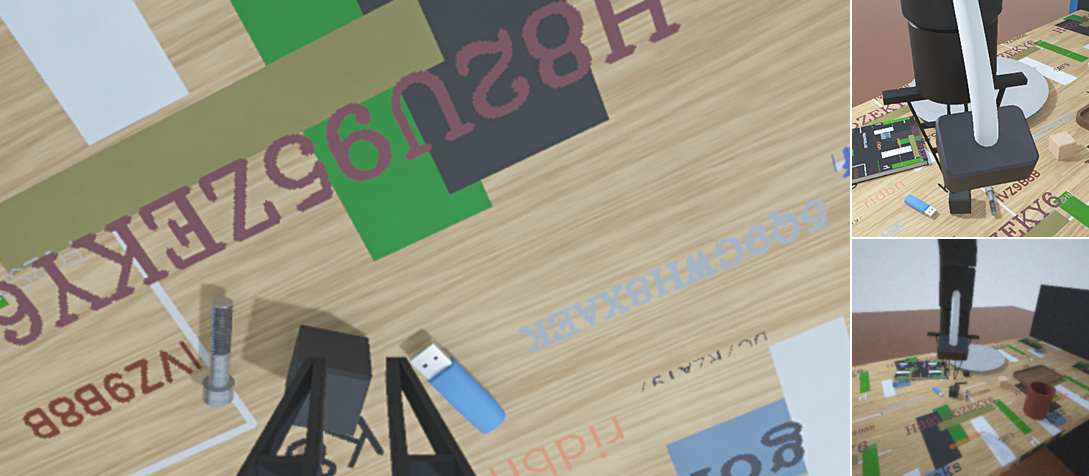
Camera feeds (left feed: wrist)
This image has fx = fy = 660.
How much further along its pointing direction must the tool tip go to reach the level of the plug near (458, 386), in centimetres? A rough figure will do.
10 cm
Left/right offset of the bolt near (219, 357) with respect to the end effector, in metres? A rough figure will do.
0.05 m left
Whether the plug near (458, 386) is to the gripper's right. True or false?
True
